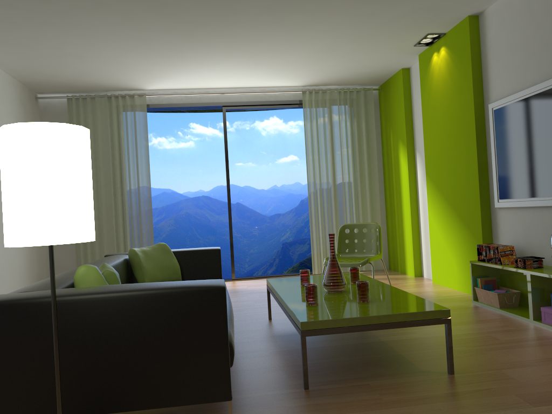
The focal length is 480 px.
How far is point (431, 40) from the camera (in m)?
4.970
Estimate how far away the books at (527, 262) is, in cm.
366.5
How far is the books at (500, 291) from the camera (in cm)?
402.2
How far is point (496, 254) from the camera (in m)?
3.997
